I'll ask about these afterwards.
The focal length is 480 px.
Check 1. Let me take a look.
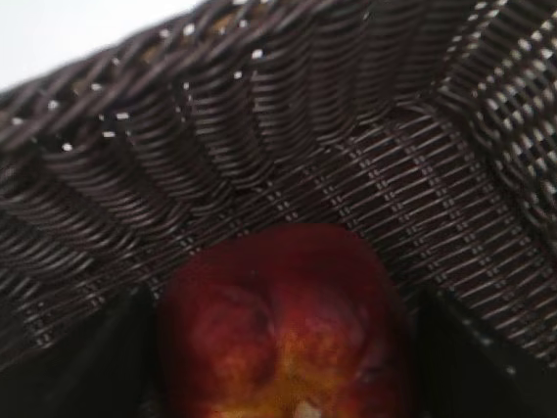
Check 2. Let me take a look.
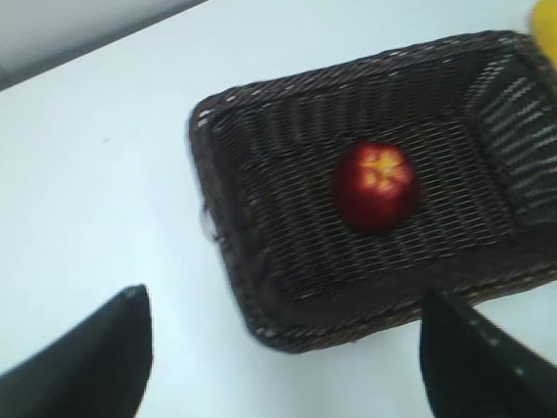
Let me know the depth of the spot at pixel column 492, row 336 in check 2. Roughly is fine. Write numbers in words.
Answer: nine centimetres
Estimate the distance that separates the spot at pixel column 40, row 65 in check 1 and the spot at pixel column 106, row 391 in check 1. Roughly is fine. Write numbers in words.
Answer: eighteen centimetres
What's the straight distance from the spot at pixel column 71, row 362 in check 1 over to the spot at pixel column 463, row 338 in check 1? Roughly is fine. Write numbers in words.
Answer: seven centimetres
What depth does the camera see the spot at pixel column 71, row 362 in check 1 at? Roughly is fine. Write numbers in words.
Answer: eight centimetres
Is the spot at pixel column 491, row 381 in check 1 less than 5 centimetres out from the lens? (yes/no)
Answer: no
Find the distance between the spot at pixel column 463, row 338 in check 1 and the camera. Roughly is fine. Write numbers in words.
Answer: nine centimetres
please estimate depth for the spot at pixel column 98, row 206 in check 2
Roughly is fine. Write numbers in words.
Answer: forty-four centimetres
